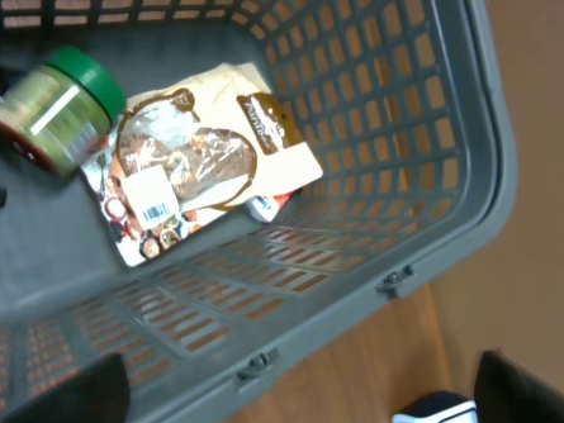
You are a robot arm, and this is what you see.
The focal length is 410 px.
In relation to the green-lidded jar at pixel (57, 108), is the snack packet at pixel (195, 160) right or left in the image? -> Right
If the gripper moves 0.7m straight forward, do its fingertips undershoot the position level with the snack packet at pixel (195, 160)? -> No
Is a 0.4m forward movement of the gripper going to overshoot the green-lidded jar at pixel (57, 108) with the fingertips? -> Yes
